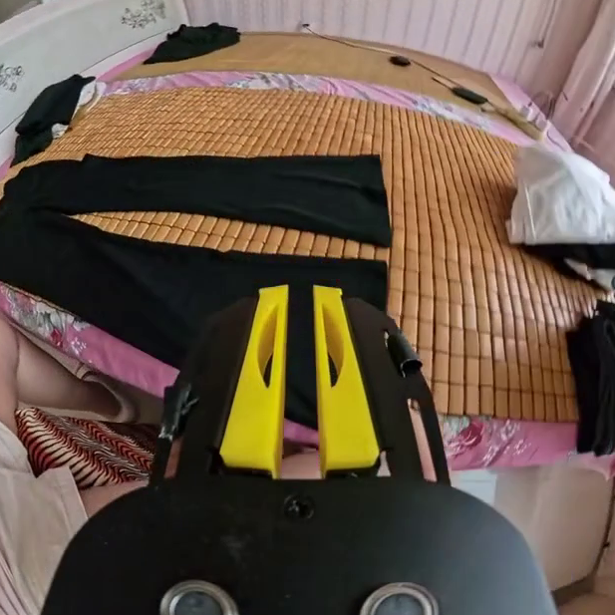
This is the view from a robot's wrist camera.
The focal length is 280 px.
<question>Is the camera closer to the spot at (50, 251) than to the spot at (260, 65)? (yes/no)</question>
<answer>yes</answer>
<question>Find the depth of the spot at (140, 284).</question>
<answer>about 41.3 centimeters</answer>
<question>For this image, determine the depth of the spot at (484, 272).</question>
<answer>about 45.7 centimeters</answer>
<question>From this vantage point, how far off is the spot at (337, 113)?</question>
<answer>about 71.0 centimeters</answer>
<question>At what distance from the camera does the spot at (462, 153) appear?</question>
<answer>about 65.1 centimeters</answer>
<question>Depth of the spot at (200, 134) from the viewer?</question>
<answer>about 63.4 centimeters</answer>
